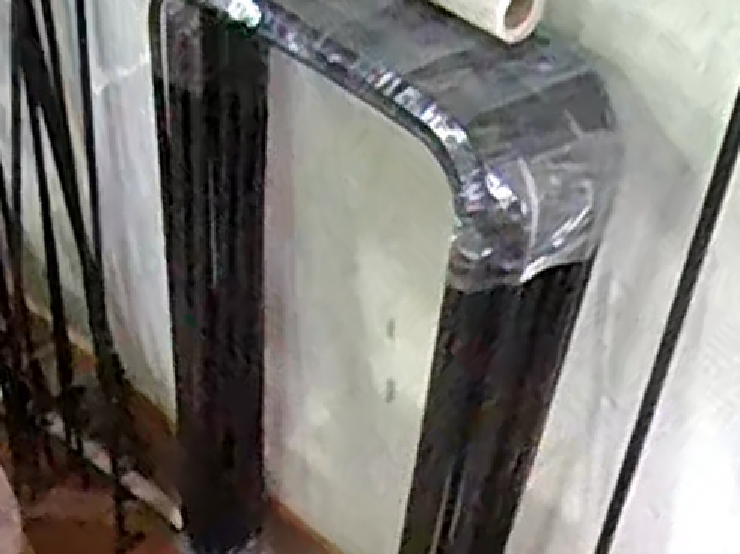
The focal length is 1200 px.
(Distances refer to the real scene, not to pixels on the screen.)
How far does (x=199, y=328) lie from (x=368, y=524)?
13.48 inches

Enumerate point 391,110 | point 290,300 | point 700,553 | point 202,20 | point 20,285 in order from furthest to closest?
point 20,285 → point 290,300 → point 700,553 → point 202,20 → point 391,110

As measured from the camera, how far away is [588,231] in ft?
2.390

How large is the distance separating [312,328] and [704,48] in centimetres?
53.9

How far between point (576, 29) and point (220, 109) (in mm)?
296

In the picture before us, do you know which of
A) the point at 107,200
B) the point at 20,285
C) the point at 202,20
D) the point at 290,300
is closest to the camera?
the point at 202,20

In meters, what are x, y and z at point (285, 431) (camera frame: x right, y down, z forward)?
(-0.089, 0.163, 1.258)

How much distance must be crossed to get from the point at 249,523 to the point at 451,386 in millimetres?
508

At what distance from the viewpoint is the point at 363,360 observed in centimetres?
116.2

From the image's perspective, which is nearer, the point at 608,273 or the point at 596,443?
the point at 608,273

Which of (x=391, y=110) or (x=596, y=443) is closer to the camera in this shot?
(x=391, y=110)

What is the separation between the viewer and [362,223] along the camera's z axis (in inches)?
40.05

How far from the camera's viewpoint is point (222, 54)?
897 mm

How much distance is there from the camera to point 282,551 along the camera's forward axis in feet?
4.162

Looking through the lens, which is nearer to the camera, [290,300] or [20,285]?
[290,300]

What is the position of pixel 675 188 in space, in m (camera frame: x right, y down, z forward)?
(0.199, -0.057, 0.811)

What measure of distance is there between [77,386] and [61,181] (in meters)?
0.295

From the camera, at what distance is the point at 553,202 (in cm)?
72.6

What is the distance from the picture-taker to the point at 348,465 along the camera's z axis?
1.271m

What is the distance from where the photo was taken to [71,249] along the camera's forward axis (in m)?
1.394

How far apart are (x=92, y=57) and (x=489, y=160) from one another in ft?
1.819

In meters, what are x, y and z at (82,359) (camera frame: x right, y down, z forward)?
(-0.357, 0.101, 1.467)

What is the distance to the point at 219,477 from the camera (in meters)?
1.223
